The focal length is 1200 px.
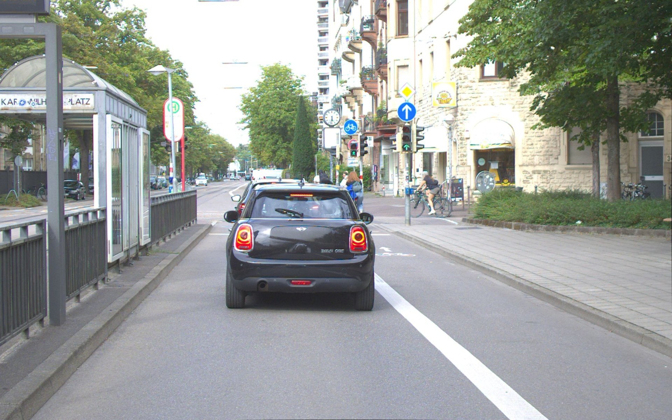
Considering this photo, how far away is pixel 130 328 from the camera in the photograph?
11839mm

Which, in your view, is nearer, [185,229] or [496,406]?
[496,406]

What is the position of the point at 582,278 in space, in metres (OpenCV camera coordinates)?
(3.48, 1.01, 16.79)

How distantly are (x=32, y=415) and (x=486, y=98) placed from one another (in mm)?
42932

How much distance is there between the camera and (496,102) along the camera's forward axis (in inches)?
1923

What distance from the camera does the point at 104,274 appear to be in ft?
45.8

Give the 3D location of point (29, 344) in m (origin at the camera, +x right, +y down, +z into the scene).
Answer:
(-2.44, 1.11, 9.64)

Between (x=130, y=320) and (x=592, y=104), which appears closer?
(x=130, y=320)

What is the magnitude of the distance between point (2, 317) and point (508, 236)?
63.5ft

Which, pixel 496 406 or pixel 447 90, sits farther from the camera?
pixel 447 90

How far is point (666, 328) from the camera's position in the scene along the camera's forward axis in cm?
1169

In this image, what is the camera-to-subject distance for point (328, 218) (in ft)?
42.5

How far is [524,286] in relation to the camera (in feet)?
55.7

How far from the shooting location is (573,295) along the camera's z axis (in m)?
14.9

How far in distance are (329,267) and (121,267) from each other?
158 inches

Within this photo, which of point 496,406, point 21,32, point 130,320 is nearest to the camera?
point 496,406

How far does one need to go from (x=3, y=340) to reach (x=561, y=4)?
64.0 ft

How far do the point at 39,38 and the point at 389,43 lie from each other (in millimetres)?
63905

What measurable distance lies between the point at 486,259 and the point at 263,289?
8.77 metres

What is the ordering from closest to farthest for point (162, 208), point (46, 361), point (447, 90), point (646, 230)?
point (46, 361) → point (162, 208) → point (646, 230) → point (447, 90)

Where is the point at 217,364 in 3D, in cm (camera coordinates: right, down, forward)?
(-94, 127, 969)

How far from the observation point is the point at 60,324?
10.7 m

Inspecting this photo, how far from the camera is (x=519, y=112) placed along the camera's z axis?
4843cm
